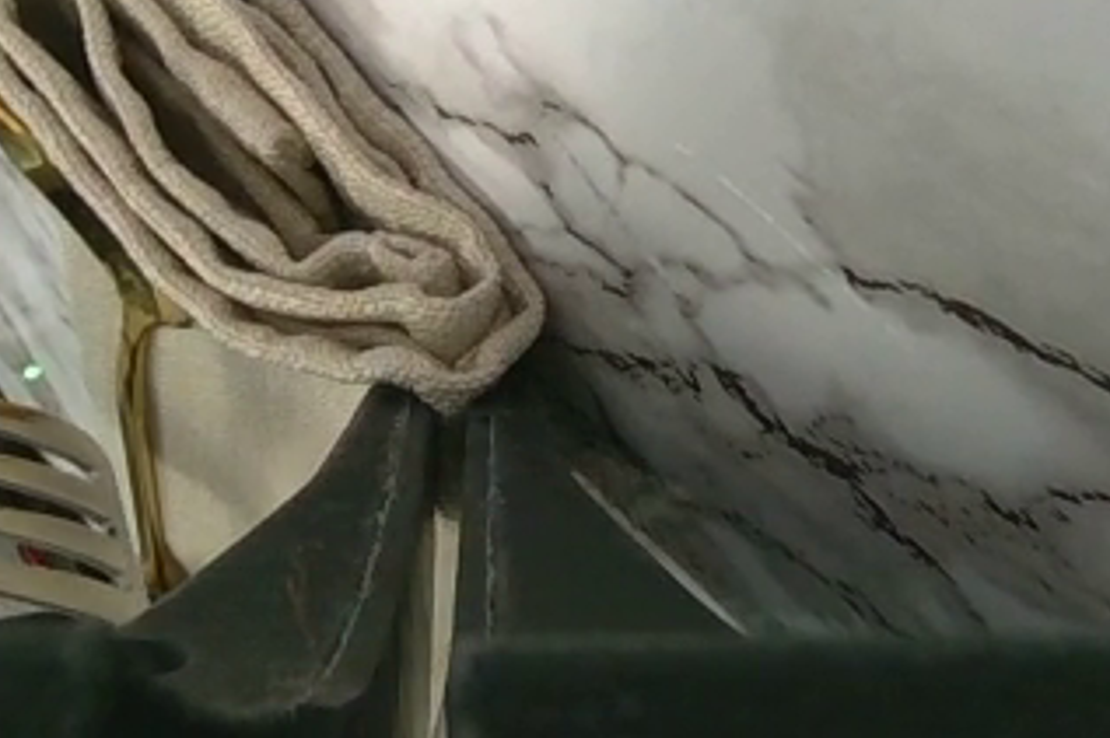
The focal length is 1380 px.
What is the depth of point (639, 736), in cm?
3.2
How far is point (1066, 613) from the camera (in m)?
0.10
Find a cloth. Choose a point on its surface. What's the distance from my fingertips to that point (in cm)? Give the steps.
Where the fingertips would meet: at (461, 395), depth ≈ 14.9 cm
Cloth: at (183, 92), depth ≈ 15.4 cm
Ahead = object depth - fingertip depth = 15.4 - 14.9 = 0.5 cm
Right of the fingertips ≈ -3.1 cm
Down from the fingertips ≈ -3.3 cm
Straight-line distance = sqrt(ahead^2 + right^2 + down^2) = sqrt(0.5^2 + (-3.1)^2 + (-3.3)^2) = 4.6 cm
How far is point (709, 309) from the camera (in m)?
0.12
